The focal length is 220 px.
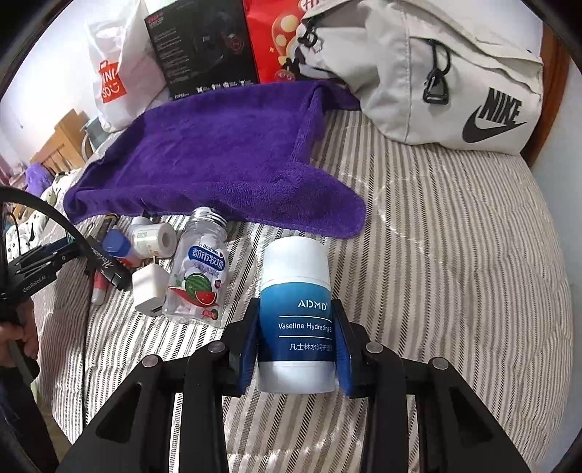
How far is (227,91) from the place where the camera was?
0.838 ft

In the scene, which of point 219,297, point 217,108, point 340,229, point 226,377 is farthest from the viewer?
point 217,108

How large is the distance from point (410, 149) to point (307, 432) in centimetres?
26.7

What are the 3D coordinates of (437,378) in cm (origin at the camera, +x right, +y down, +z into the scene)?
(4.7, 4.3, 5.3)

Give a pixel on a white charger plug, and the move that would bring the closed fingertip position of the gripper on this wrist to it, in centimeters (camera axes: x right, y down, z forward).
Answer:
[147, 291], offset (-10.2, -0.6, -0.3)

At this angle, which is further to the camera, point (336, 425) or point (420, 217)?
point (420, 217)

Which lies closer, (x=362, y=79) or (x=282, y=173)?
(x=282, y=173)

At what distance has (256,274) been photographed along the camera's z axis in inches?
6.00

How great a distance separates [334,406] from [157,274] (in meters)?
0.145

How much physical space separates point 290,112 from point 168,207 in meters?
0.184

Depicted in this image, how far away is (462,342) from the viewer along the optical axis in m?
0.110

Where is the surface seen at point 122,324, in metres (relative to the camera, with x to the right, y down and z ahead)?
(-0.148, 0.066, 0.139)

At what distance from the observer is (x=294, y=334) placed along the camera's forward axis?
0.270ft

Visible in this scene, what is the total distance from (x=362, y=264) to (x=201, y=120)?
0.989 ft

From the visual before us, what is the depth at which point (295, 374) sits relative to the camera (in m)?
0.075

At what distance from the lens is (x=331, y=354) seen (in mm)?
84

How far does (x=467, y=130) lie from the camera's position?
0.529 ft

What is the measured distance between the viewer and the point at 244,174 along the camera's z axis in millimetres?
198

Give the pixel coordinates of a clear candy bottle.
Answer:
(198, 269)
